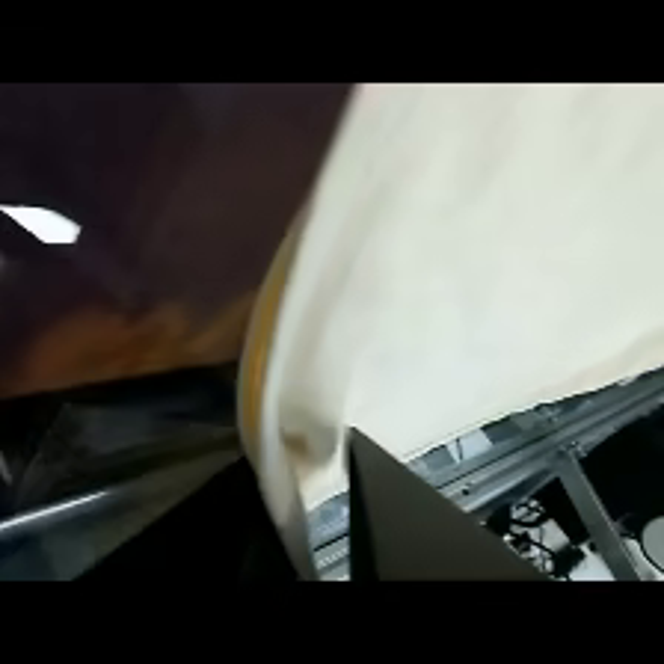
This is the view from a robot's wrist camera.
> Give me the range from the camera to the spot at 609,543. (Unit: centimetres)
54.0 cm
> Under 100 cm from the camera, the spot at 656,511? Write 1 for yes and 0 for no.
1
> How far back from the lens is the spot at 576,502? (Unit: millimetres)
566 mm
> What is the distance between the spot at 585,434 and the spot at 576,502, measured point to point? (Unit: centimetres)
5.9 cm
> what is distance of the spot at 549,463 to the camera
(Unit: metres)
0.574 m
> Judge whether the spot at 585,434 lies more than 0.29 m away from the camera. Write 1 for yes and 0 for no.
1
